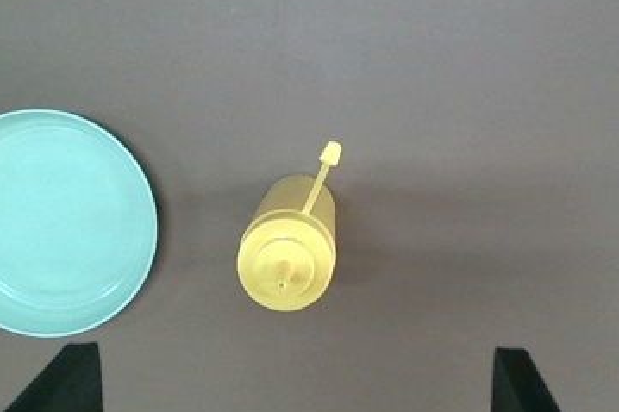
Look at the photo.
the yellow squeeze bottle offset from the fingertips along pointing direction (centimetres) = 24.8
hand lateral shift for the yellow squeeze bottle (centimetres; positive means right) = -2.4
